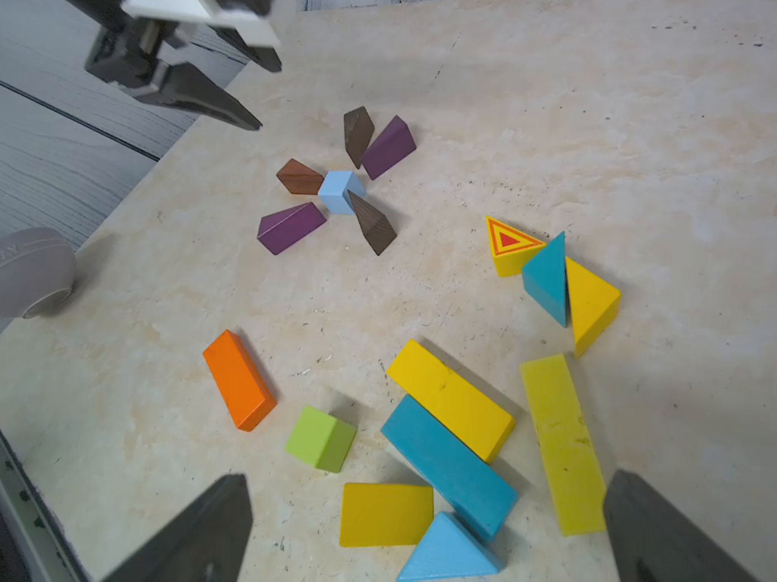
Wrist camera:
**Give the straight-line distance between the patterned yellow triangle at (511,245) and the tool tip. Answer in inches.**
7.6

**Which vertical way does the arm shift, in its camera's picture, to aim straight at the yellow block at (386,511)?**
down

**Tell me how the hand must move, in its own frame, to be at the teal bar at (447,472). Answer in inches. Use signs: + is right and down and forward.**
(+0.3, +4.4, +3.4)

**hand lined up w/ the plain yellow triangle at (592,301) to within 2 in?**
No.

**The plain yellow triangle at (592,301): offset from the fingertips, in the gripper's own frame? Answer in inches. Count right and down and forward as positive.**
(+3.8, +1.2, +5.3)

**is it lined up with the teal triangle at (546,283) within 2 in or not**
No.

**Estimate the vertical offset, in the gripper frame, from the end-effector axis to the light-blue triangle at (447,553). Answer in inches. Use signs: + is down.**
+4.6

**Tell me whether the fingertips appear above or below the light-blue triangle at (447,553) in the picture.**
Above.

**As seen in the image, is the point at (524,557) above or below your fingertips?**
Below.

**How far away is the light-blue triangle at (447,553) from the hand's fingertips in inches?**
5.0

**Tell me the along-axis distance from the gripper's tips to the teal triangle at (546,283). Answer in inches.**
6.1

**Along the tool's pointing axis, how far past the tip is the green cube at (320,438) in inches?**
4.2

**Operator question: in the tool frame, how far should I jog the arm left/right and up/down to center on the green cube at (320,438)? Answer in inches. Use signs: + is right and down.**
(-2.8, +4.3)

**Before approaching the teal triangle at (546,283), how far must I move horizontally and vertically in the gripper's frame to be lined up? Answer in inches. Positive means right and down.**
(+2.9, +1.2)

